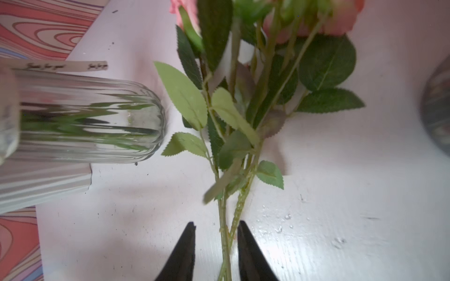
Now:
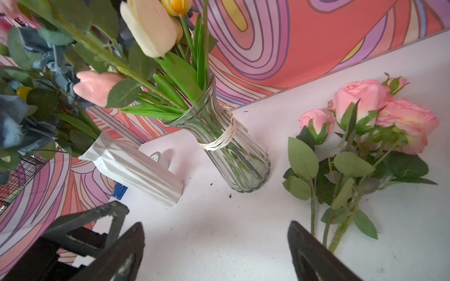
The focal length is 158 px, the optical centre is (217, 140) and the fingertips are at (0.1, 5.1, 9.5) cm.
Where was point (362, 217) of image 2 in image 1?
[266, 167]
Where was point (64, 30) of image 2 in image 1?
out of view
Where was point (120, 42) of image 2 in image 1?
out of view
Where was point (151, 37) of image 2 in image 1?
out of view
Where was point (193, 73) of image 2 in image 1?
out of view
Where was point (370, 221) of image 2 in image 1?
[276, 166]
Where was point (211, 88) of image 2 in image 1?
out of view
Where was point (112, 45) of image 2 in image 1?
out of view
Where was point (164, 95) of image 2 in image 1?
out of view
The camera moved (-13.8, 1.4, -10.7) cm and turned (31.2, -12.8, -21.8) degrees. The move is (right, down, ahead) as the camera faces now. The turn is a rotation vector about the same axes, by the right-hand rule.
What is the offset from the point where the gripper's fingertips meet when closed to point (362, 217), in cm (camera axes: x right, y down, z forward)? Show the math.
Same point in image 1: (266, 167)
Lens distortion: small
Without the rotation = (266, 167) rotated by (-31.2, 12.8, 21.8) degrees = (293, 323)
Shift in y = 323 - 217 = 106 px
Pixels from centre = 323 - 140 = 183 px
Depth = (focal length * move down - pixels from centre * move ahead) / shift = (158 * 1.4 - 183 * (-10.7)) / 106 = (221.2 - (-1958.1)) / 106 = 2179.3 / 106 = 20.6 cm
Right of the camera: about 19.1 cm
Down from the camera: about 9.5 cm
Offset = (right, down, depth) - fingertips = (19.1, 9.5, 20.6) - (0.1, 5.1, 9.5) = (19.0, 4.4, 11.1) cm
Between the fingers? no
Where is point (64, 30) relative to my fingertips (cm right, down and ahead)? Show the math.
Same point in image 1: out of view, so can't triangulate
Depth by eye: about 13.8 cm
Right of the camera: about -13.4 cm
Down from the camera: about -9.0 cm
Offset = (right, down, depth) - fingertips = (-13.4, -9.0, 13.8) - (0.1, 5.1, 9.5) = (-13.5, -14.1, 4.3) cm
Between the fingers? no
